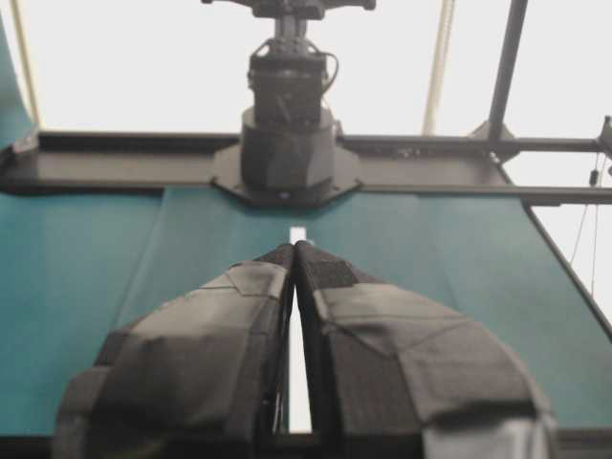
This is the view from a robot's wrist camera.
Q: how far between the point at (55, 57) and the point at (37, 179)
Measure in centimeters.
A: It comes to 51.4cm.
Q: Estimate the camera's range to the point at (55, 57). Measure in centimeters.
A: Around 116.1cm.
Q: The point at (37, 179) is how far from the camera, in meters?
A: Maybe 0.744m.
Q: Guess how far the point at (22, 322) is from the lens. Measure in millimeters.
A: The camera is 512mm from the point at (22, 322).
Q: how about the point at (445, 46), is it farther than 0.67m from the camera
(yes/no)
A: yes
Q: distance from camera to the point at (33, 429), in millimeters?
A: 412mm, roughly.
